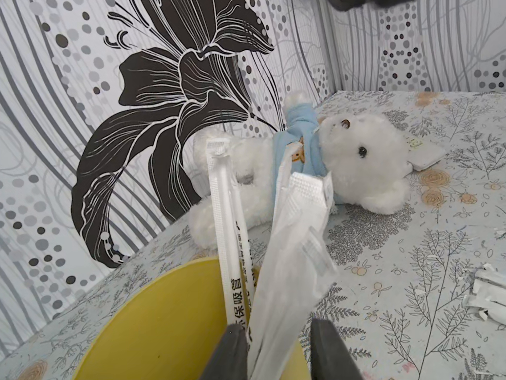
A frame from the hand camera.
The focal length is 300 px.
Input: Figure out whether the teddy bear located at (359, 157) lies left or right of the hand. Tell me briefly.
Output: My answer: right.
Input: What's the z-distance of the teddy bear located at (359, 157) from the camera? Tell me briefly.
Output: Close to 14.6 inches.
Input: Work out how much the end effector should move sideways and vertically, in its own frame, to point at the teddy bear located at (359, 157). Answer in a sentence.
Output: Go 4.1 inches right and 2.9 inches down.
